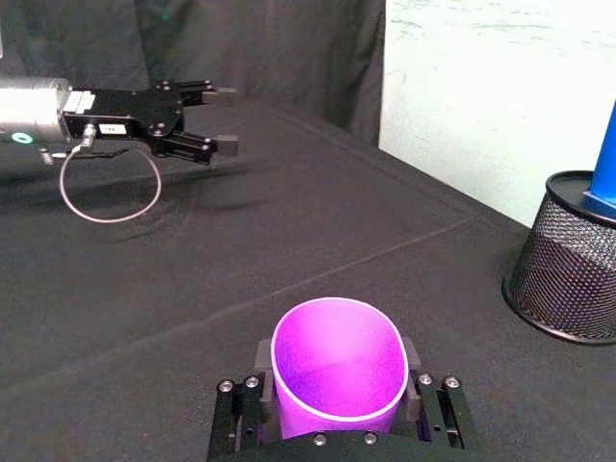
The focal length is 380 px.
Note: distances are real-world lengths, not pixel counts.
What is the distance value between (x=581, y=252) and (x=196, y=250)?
30.4 cm

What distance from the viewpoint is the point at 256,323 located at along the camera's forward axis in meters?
0.282

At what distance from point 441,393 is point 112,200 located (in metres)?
0.416

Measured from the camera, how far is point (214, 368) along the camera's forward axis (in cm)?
24.9

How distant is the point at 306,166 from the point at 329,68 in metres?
0.438

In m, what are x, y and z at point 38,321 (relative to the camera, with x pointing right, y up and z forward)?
(-0.201, -0.068, 0.281)

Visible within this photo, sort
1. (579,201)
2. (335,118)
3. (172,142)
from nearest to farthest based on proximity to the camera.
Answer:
(579,201) < (172,142) < (335,118)

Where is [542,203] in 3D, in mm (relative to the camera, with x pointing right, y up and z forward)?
(168, 20, 270)

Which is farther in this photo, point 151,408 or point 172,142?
point 172,142

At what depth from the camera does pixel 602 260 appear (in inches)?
9.26

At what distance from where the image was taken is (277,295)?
1.010ft

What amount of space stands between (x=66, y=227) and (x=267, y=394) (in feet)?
1.142

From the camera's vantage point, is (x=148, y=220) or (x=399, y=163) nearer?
(x=148, y=220)

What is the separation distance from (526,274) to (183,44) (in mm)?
716

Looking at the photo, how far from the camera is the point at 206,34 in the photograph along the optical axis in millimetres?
733

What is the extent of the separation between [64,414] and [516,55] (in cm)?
75.7

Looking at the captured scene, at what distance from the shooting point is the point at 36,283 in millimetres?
317

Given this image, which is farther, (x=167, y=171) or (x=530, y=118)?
(x=530, y=118)

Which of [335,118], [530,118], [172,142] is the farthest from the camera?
[335,118]

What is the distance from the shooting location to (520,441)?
0.210m

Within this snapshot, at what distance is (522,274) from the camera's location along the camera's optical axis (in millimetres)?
291

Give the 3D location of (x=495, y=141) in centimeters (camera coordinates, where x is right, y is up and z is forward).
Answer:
(35.3, 16.9, 70.9)

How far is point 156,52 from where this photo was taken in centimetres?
71.0
